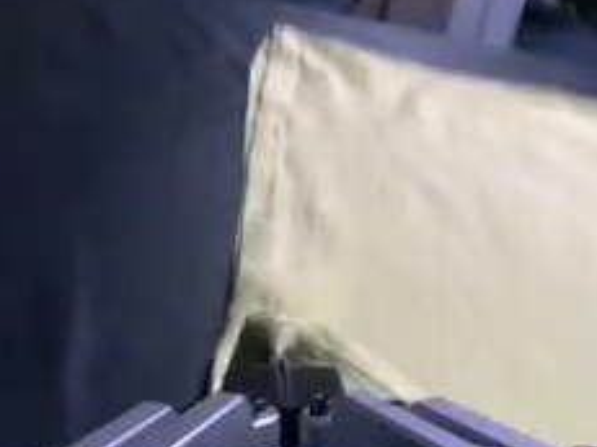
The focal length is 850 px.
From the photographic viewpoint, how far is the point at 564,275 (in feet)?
1.402

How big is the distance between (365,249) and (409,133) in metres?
0.142

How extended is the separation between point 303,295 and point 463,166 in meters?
0.180

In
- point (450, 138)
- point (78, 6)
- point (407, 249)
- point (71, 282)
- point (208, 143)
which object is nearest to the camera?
point (71, 282)

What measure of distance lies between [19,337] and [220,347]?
75 millimetres

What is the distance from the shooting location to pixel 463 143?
1.739 feet

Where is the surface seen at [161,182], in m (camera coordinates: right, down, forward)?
(-0.069, -0.021, 0.421)

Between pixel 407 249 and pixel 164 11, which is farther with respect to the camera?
pixel 164 11

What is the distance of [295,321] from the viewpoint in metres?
0.345

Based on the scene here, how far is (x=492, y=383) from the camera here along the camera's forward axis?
346mm

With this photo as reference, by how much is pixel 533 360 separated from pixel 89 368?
0.184 m

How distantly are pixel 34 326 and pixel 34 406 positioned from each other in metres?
0.040

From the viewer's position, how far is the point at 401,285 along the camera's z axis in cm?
38.7

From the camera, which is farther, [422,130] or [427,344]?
[422,130]

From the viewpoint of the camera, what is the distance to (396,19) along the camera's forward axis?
1564mm

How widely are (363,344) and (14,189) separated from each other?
0.573ft

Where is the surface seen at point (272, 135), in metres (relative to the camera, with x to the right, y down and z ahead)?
(-0.015, -0.050, 0.482)

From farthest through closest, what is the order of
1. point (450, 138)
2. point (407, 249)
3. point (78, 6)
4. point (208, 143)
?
point (78, 6) → point (450, 138) → point (208, 143) → point (407, 249)

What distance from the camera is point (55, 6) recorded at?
1.908 ft

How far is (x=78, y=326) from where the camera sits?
0.319 meters

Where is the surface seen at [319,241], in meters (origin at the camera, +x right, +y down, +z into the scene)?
(0.009, 0.008, 0.403)

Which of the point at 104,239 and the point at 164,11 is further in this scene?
the point at 164,11

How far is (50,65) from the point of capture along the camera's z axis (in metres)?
0.503
